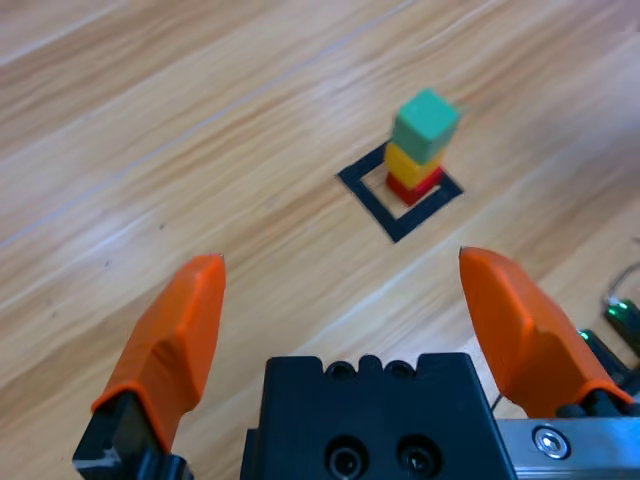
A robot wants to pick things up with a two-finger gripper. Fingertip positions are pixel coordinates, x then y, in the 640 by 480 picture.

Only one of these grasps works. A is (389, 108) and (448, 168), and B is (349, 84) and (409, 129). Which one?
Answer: A

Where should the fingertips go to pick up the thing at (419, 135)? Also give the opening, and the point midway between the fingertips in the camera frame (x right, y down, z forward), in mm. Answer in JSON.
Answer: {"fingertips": [[391, 110], [455, 160]], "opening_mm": 75, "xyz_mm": [93, -98, 353]}

